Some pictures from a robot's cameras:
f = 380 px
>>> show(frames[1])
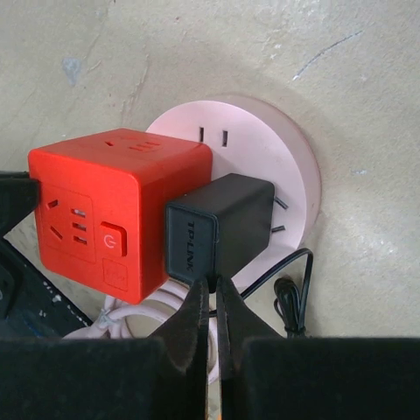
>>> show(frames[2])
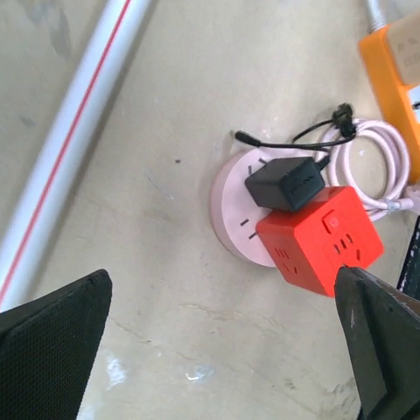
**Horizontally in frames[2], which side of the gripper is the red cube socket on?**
right

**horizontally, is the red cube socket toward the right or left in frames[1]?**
left

